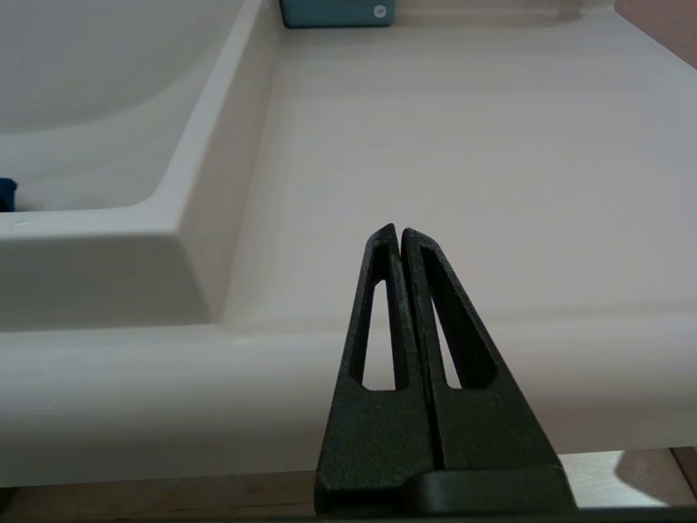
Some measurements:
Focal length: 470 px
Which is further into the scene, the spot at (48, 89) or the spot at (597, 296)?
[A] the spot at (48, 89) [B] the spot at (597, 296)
[A] the spot at (48, 89)
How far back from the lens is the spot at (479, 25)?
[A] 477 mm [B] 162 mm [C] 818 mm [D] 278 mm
[A] 477 mm
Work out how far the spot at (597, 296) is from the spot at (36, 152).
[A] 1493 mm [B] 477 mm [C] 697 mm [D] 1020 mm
[B] 477 mm
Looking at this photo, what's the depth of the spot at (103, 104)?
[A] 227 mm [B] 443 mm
[B] 443 mm
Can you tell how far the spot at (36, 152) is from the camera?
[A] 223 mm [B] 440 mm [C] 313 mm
[B] 440 mm
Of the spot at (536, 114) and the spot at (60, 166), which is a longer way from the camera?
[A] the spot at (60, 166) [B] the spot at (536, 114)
[A] the spot at (60, 166)
